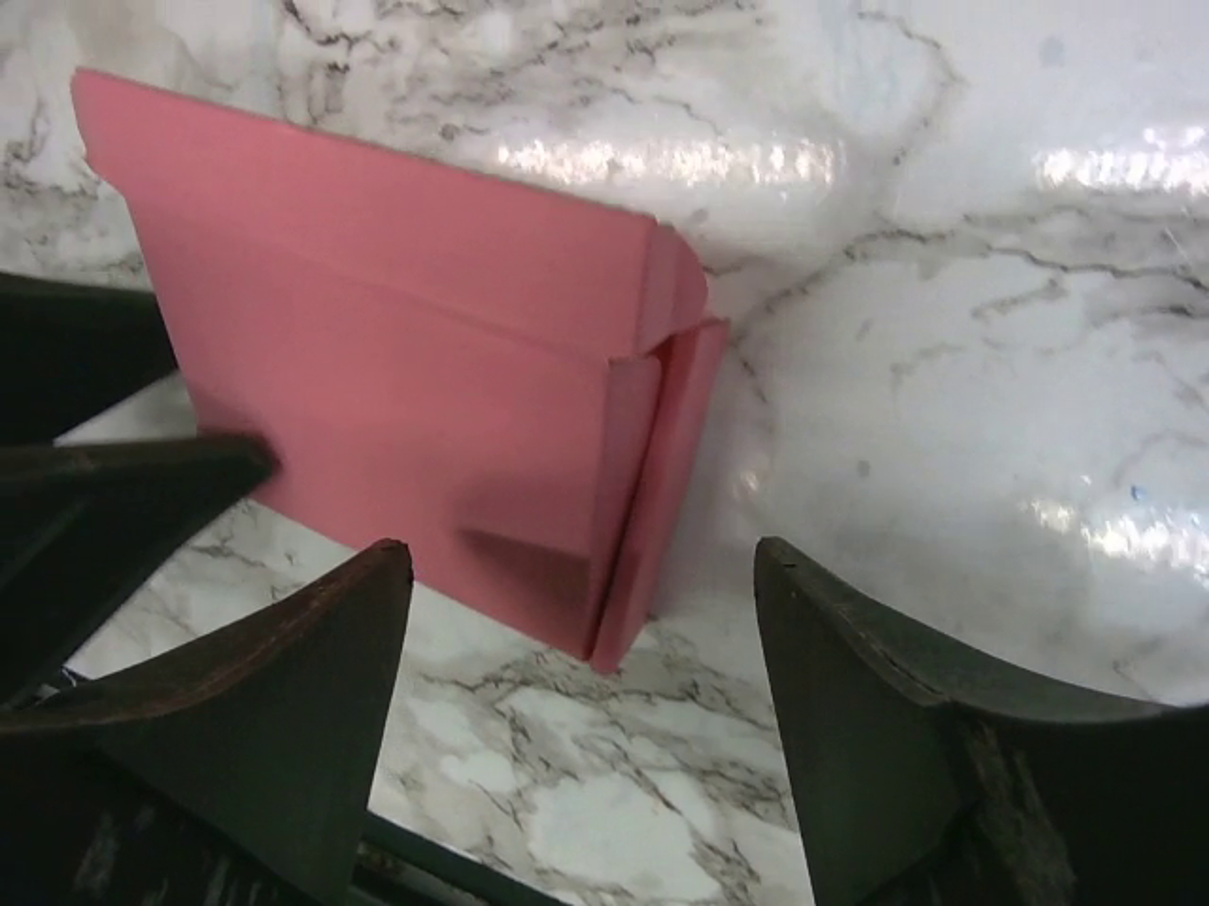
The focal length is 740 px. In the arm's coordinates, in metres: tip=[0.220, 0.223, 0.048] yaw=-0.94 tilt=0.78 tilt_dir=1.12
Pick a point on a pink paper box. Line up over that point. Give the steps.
Pink paper box: pixel (473, 359)
Going straight down, the gripper lands at: (579, 554)
Error right in the image ≈ -0.012 m
Error up in the image ≈ 0.040 m
Image right, in the arm's axes = (cos(yaw), sin(yaw)) = (cos(-0.94), sin(-0.94)) = (0.590, -0.808)
Image up, in the arm's axes = (-sin(yaw), cos(yaw)) = (0.808, 0.590)
Move = error right × image right + error up × image up = -0.012 × (0.590, -0.808) + 0.040 × (0.808, 0.590) = (0.025, 0.033) m
Goal = tip + move = (0.220, 0.223) + (0.025, 0.033) = (0.245, 0.256) m
Distance to move = √(0.025² + 0.033²) = 0.041 m
Lined up already (within 0.02 m)? 0.041 ≥ 0.02, so no
